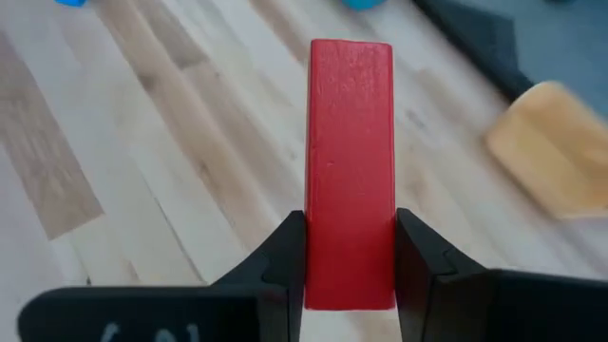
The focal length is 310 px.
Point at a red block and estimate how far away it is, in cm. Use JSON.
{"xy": [349, 153], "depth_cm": 9.8}
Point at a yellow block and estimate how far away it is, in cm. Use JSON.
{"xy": [547, 137], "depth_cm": 39.2}
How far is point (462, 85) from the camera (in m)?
0.433
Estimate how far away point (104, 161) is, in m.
0.293
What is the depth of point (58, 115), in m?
0.303
